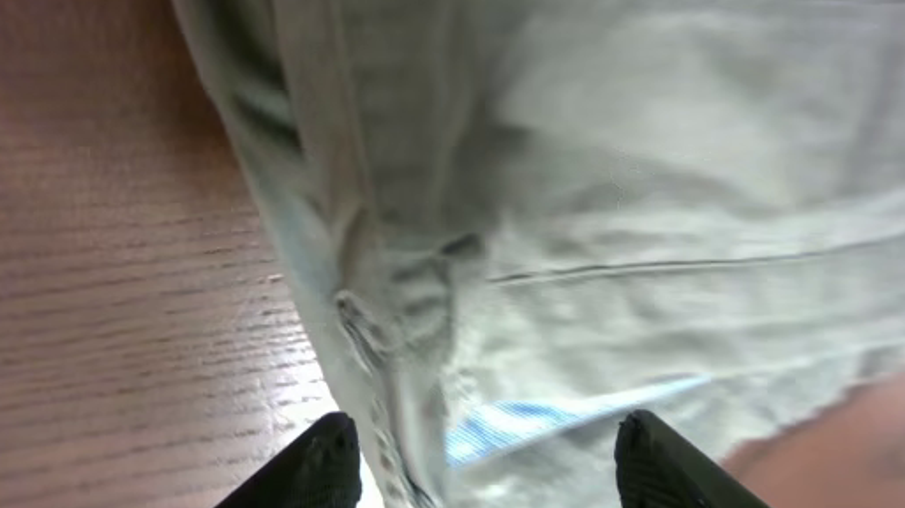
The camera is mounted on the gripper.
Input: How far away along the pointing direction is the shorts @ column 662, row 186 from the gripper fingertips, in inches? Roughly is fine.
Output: 3 in
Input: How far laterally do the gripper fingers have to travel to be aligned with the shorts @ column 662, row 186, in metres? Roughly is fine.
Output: right 0.05 m
